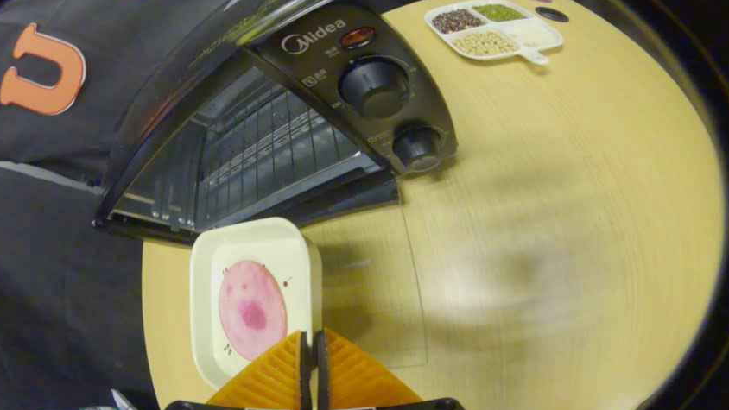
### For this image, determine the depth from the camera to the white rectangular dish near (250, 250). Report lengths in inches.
7.7in

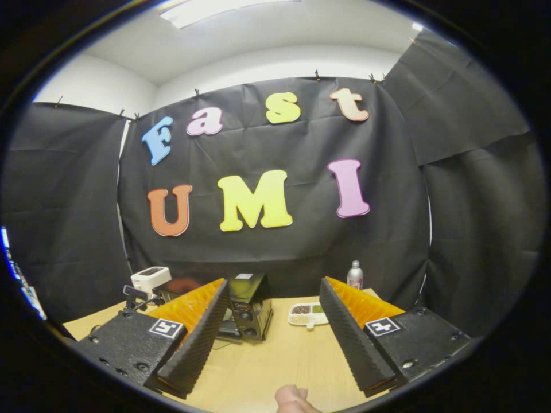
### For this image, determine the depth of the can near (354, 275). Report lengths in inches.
25.5in

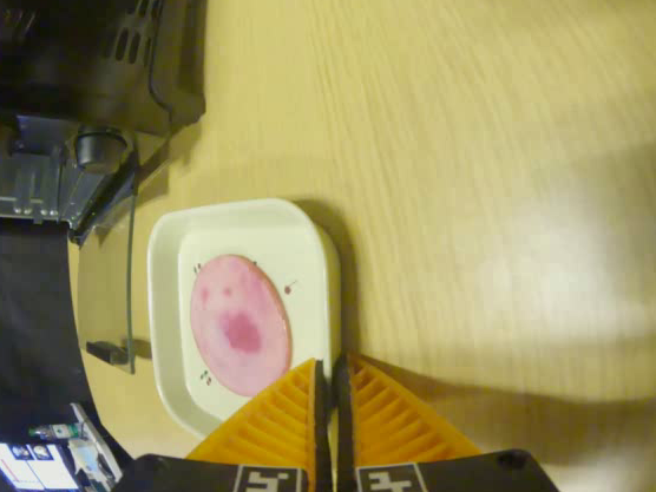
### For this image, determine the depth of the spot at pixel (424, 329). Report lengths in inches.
5.4in

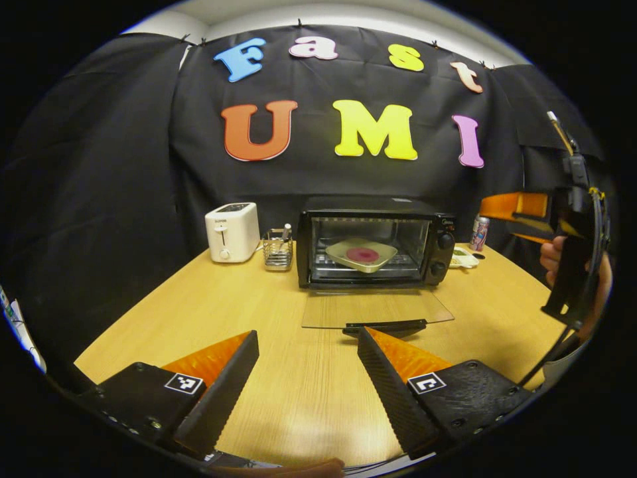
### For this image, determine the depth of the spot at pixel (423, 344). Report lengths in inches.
10.7in

